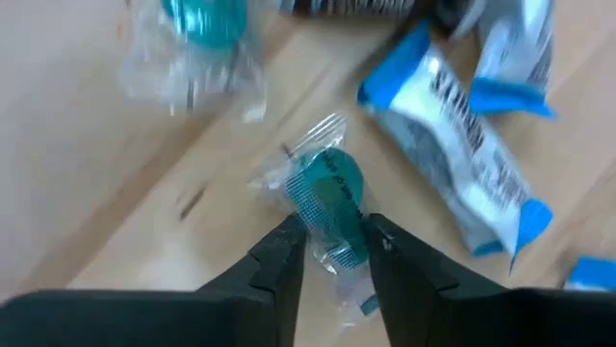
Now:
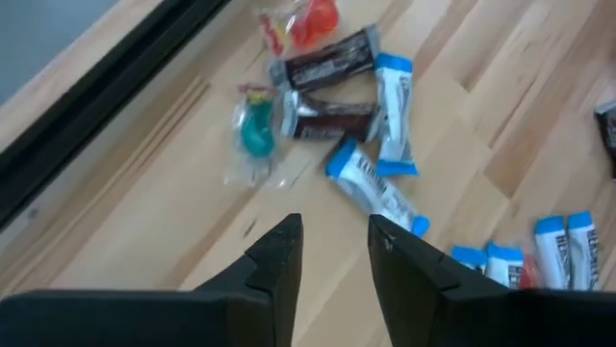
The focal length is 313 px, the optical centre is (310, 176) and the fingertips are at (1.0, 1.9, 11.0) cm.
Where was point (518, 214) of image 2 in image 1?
out of view
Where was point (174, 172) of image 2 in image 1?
out of view
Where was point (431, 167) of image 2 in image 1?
[574, 101]
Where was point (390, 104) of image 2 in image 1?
out of view
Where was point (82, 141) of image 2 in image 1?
out of view
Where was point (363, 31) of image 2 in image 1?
out of view
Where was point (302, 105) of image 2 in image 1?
out of view
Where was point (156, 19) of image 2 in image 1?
out of view
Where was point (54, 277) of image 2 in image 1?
out of view
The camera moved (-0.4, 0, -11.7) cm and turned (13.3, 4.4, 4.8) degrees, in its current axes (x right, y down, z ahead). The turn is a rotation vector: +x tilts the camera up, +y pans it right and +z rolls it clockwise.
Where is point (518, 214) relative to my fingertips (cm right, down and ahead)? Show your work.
In image 1: out of view, so can't triangulate
Estimated depth ≈ 27.6 cm
Right of the camera ≈ 18.6 cm
Down from the camera ≈ 3.4 cm
From the fingertips = (right, down, depth) − fingertips = (18.6, 3.4, 27.6) − (1.0, 1.9, 11.0) = (17.6, 1.5, 16.6) cm
Between the fingers? no
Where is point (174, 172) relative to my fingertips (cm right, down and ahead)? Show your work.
In image 1: out of view, so can't triangulate
Estimated depth ≈ 19.5 cm
Right of the camera = (x − centre x) × depth / focal length = (174 − 310) × 19.5 / 313 = -8.5 cm
Down from the camera = (y − centre y) × depth / focal length = (172 − 176) × 19.5 / 313 = -0.2 cm
From the fingertips = (right, down, depth) − fingertips = (-8.5, -0.2, 19.5) − (1.0, 1.9, 11.0) = (-9.5, -2.1, 8.5) cm
Between the fingers? no
